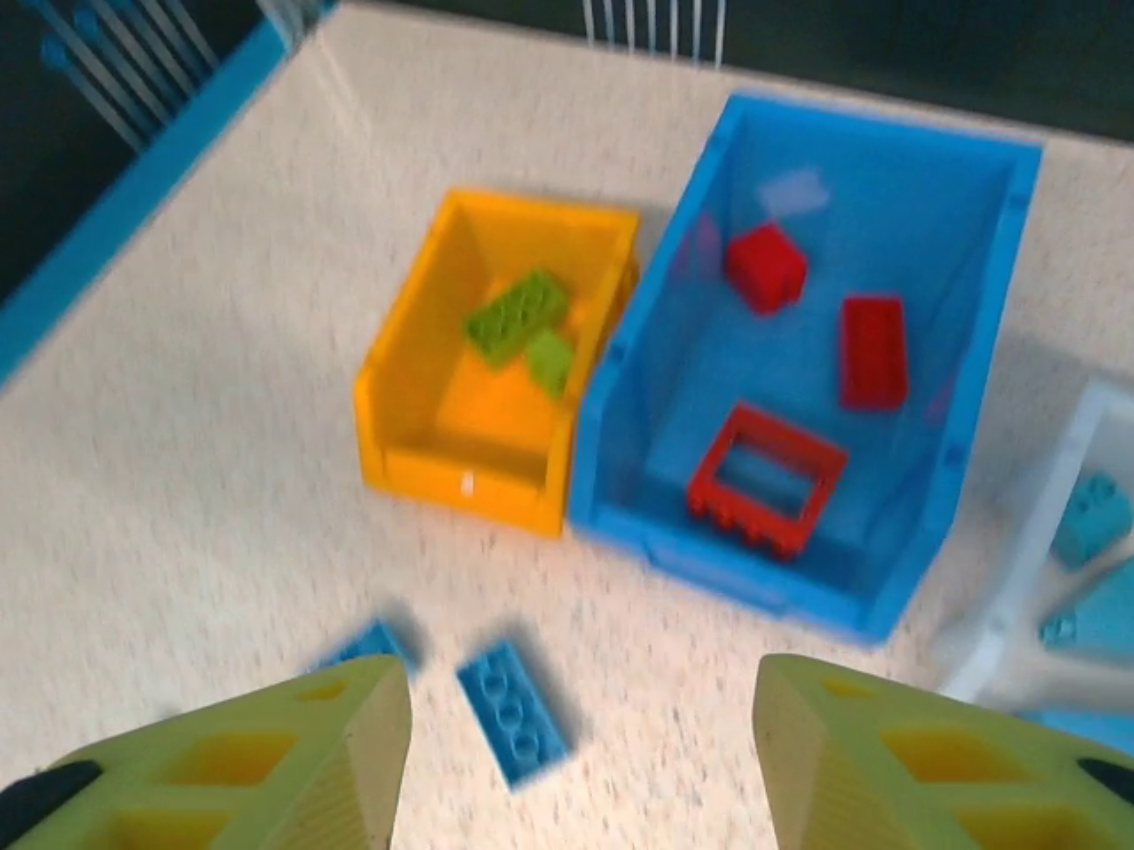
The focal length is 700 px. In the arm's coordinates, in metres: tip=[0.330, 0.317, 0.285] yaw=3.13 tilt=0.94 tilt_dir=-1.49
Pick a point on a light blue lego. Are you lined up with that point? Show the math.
Light blue lego: pixel (521, 730)
Going straight down, the gripper lands at: (653, 761)
Error right in the image ≈ -0.061 m
Error up in the image ≈ 0.013 m
Image right, in the arm's axes = (cos(yaw), sin(yaw)) = (cos(3.13), sin(3.13)) = (-1.000, 0.012)
Image up, in the arm's axes = (-sin(yaw), cos(yaw)) = (-0.012, -1.000)
Move = error right × image right + error up × image up = -0.061 × (-1.000, 0.012) + 0.013 × (-0.012, -1.000) = (0.061, -0.014) m
New position = tip + move = (0.330, 0.317) + (0.061, -0.014) = (0.391, 0.303) m
Length of the move = √(0.061² + (-0.014)²) = 0.063 m
Lined up (within 0.02 m)? 0.063 ≥ 0.02, so no
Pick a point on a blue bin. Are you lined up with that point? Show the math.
Blue bin: pixel (908, 211)
Going straight down, the gripper lands at: (653, 761)
Error right in the image ≈ 0.156 m
Error up in the image ≈ 0.263 m
Image right, in the arm's axes = (cos(yaw), sin(yaw)) = (cos(3.13), sin(3.13)) = (-1.000, 0.012)
Image up, in the arm's axes = (-sin(yaw), cos(yaw)) = (-0.012, -1.000)
Move = error right × image right + error up × image up = 0.156 × (-1.000, 0.012) + 0.263 × (-0.012, -1.000) = (-0.159, -0.261) m
New position = tip + move = (0.330, 0.317) + (-0.159, -0.261) = (0.171, 0.056) m
Length of the move = √((-0.159)² + (-0.261)²) = 0.306 m
Lined up (within 0.02 m)? 0.306 ≥ 0.02, so no
